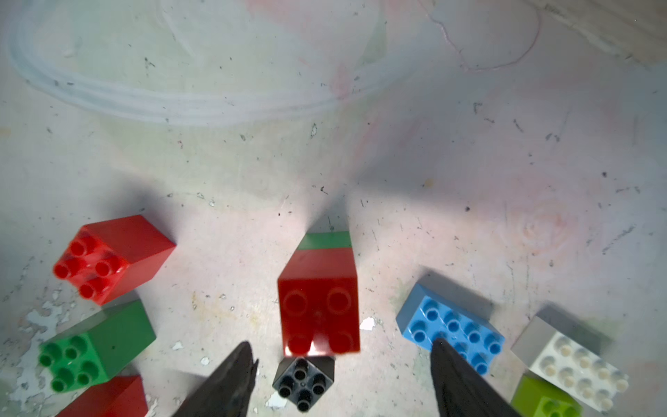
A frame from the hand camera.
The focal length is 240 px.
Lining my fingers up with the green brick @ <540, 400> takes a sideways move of 5.7 in to the right.
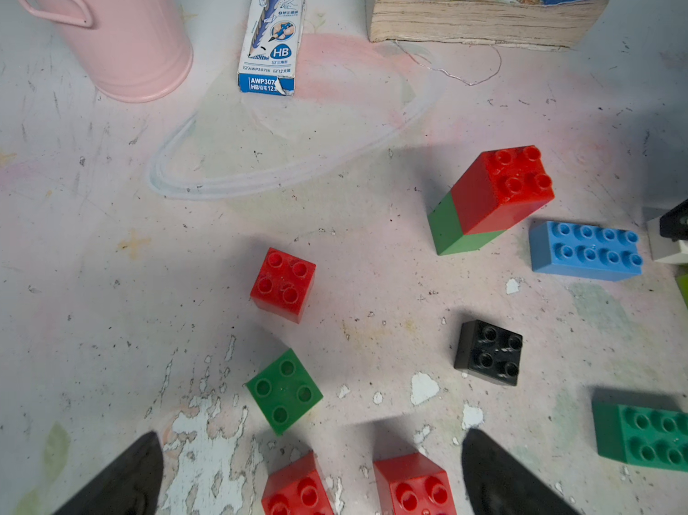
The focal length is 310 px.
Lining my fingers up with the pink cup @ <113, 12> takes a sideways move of 5.2 in to the left.
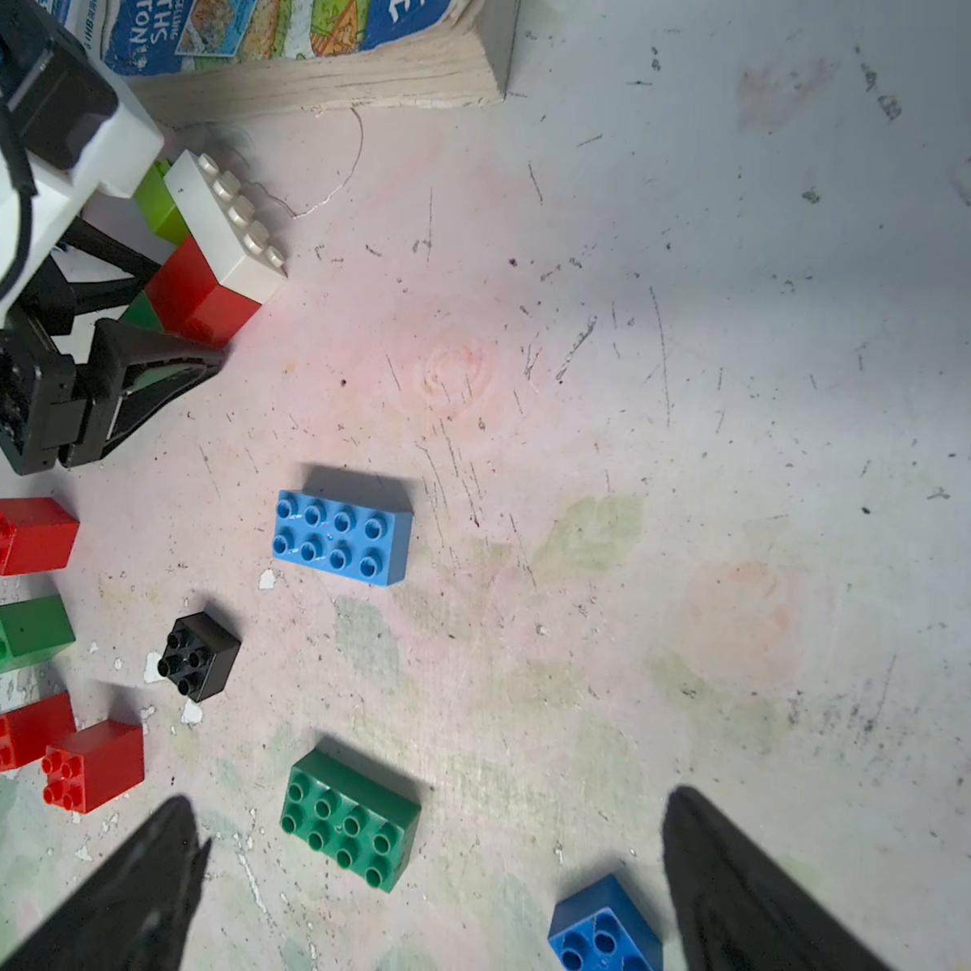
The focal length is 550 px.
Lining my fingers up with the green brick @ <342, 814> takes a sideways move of 1.5 in to the left.
